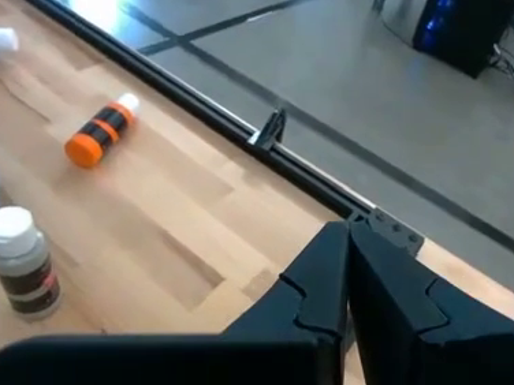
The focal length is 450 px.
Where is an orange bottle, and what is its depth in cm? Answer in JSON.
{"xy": [86, 146], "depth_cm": 43.6}
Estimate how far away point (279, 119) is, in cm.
53.4
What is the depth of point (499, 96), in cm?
263.6
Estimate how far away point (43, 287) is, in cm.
31.9
